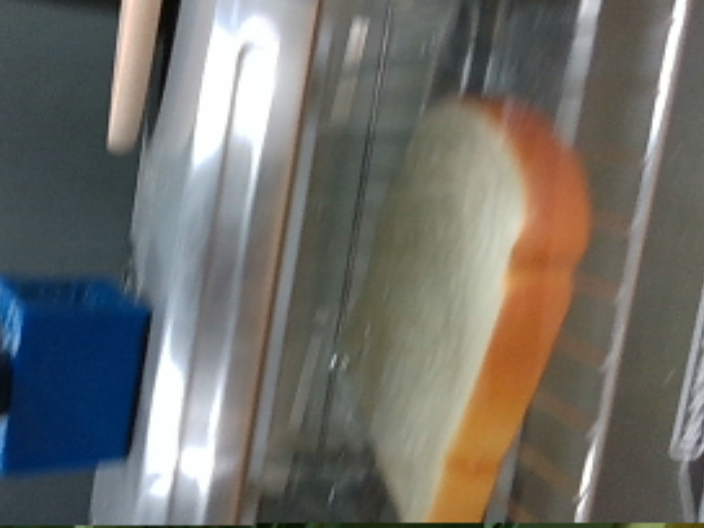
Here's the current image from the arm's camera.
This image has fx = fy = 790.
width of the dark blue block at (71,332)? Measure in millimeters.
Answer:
That'd be about 37 mm.
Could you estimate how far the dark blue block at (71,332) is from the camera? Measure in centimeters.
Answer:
I'd estimate 23.8 cm.
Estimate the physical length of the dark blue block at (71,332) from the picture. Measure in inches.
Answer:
Looks like 2.4 in.
